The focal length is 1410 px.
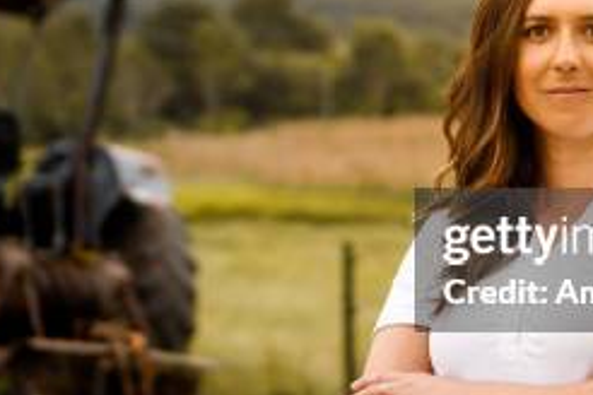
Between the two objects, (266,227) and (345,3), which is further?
(266,227)

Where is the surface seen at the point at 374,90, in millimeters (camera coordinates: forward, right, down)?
(14194, 793, -1086)

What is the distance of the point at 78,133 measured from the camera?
674 cm

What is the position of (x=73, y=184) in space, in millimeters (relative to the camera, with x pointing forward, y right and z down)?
(6698, -1062, -64)

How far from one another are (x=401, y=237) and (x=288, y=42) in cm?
311

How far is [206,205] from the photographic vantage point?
1767cm

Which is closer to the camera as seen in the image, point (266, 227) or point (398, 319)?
point (398, 319)

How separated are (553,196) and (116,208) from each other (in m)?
5.18

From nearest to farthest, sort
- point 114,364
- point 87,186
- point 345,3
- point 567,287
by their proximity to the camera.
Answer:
point 567,287
point 114,364
point 87,186
point 345,3

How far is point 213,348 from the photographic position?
8.01 m

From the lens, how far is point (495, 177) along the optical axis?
184 cm

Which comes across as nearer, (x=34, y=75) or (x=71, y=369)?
(x=71, y=369)

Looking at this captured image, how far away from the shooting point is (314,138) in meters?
15.5

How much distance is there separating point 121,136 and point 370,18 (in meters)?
2.94

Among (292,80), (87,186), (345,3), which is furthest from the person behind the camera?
(292,80)

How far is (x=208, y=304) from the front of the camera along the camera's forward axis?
10185 millimetres

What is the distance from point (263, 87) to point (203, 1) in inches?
67.9

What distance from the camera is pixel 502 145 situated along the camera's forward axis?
6.00 ft

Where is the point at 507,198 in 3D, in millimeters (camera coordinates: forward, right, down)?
(1855, 277, 1)

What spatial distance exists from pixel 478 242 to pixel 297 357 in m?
5.46

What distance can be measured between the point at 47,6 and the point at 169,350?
1.82 m

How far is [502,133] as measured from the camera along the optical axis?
1825mm

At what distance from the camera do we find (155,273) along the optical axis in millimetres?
6551
